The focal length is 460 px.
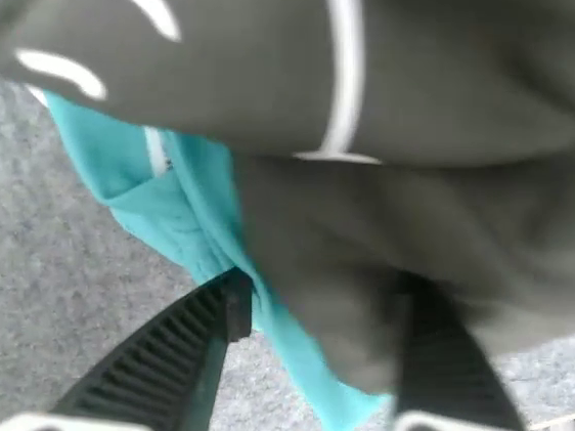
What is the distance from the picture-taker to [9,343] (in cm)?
17.6

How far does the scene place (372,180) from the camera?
0.385ft

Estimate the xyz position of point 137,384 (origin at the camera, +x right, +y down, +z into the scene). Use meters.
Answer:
(-0.028, 0.032, 0.087)

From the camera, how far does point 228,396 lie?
0.197 m

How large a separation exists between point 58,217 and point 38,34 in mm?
79

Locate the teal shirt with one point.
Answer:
(185,201)

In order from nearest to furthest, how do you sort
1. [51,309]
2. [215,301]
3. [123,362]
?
[123,362], [215,301], [51,309]

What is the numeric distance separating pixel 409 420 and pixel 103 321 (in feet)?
0.451

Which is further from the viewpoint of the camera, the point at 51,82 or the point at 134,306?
the point at 134,306

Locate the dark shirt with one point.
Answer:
(354,114)

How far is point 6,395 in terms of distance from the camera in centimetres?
18.0

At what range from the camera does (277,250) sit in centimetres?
12.2

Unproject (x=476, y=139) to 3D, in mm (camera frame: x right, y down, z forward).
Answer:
(42, -17, 103)

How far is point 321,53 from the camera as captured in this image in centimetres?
10.0

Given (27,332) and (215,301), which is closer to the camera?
(215,301)

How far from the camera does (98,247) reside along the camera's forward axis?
170 mm

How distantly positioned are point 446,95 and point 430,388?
60mm

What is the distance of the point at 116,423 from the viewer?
0.076 meters
